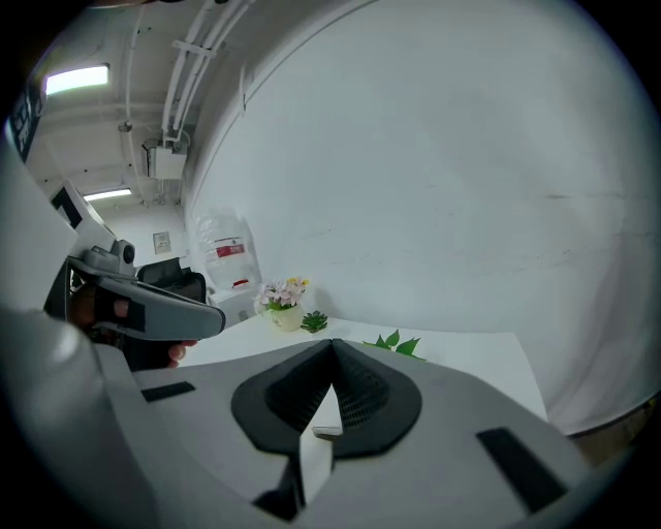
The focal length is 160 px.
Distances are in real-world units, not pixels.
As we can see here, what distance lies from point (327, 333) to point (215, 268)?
2.540 ft

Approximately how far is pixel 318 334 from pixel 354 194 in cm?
42.1

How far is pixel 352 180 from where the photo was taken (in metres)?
0.454

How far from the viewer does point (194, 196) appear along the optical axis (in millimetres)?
2092

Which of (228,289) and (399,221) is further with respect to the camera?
(228,289)

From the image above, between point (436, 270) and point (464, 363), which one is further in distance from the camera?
point (436, 270)

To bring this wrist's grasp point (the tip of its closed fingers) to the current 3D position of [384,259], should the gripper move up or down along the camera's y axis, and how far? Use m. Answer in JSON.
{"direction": "up", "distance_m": 0.065}

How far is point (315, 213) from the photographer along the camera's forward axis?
1.863ft

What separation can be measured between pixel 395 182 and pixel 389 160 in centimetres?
6.5

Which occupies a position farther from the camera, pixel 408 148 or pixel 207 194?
pixel 207 194

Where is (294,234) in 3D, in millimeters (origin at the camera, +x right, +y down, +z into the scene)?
(-163, -129, 659)

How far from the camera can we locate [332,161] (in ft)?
1.573

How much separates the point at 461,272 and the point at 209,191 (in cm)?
223.0

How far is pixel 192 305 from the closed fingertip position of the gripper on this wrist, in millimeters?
104

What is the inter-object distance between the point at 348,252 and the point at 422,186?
0.972 ft

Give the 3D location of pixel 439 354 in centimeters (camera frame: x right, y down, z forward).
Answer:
(22.9, 19.5, 26.8)

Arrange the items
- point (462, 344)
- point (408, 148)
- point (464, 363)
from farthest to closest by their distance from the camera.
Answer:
point (408, 148) → point (462, 344) → point (464, 363)

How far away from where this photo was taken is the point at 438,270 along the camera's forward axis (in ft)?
1.190

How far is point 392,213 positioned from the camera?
40.7cm

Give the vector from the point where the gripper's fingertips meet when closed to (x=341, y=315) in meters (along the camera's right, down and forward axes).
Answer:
(0.041, 0.150, 0.486)

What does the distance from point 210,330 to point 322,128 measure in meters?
0.665

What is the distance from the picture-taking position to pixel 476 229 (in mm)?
289

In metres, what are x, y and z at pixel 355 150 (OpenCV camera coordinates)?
(0.072, -0.354, 0.422)

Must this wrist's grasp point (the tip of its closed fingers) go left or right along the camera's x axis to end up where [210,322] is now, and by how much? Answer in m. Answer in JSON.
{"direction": "left", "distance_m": 0.093}

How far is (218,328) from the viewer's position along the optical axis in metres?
0.111

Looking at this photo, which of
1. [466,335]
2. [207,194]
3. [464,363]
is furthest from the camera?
[207,194]

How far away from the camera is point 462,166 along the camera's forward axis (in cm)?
27.4
